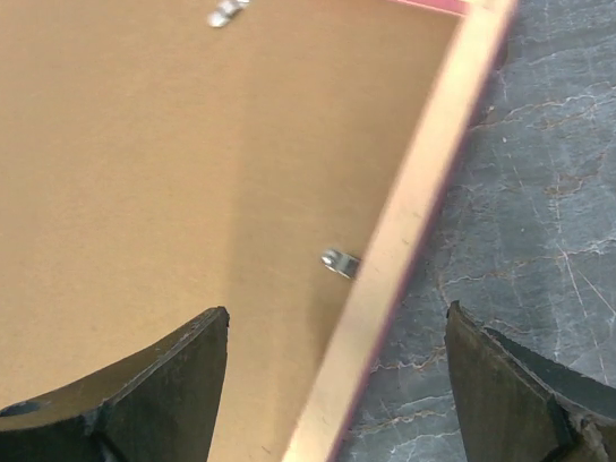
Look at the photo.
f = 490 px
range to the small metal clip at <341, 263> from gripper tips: 5.1 cm
